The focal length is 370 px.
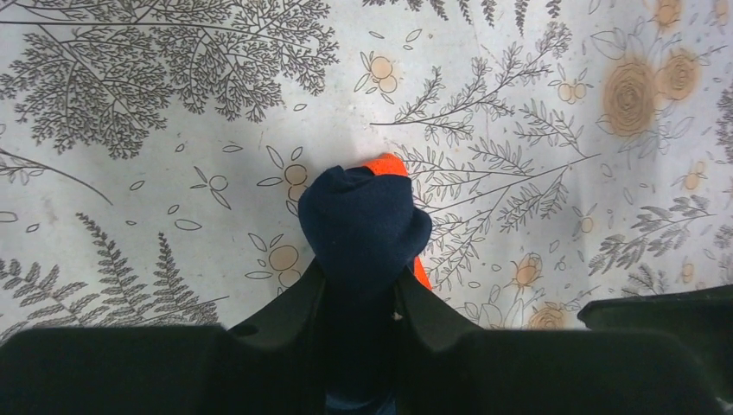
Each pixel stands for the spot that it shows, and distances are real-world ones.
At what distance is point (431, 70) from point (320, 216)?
0.330ft

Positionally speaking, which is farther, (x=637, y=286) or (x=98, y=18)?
(x=637, y=286)

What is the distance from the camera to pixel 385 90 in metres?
0.17

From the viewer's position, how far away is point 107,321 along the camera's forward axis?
14.4 cm

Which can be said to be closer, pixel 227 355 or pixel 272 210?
pixel 227 355

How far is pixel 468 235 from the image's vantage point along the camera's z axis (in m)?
0.19

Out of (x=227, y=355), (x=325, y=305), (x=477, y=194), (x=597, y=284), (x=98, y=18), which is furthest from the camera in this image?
(x=597, y=284)

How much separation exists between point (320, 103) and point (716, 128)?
25.9 centimetres

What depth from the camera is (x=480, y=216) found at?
0.19 meters

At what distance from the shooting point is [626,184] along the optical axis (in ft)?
0.72

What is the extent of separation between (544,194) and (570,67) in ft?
0.23

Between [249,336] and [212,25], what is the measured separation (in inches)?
5.02

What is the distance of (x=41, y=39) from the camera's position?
127mm

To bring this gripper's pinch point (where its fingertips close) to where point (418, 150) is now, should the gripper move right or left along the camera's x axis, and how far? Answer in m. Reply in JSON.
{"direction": "right", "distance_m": 0.026}

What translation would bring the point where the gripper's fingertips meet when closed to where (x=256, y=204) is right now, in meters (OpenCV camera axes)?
(-0.045, -0.022, 0.007)

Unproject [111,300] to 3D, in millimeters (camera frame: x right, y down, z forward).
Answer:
(-101, 35, 144)

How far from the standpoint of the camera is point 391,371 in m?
0.12

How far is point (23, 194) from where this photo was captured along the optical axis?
0.430 ft

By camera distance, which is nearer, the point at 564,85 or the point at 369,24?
the point at 369,24

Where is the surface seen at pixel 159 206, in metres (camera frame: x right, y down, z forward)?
(-0.082, -0.002, 0.145)

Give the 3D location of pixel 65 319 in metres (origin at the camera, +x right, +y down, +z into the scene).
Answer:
(-0.115, 0.041, 0.140)

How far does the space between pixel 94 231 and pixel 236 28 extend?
0.312 feet

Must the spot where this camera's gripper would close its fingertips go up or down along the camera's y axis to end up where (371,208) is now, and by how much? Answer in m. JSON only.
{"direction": "up", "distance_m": 0.020}

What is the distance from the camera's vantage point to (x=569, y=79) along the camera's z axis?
198 millimetres

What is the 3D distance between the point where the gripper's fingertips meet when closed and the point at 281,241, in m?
0.04

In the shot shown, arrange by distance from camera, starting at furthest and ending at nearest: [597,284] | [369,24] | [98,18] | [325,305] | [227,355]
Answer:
[597,284]
[369,24]
[98,18]
[325,305]
[227,355]

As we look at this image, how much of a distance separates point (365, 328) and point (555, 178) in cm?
14.7
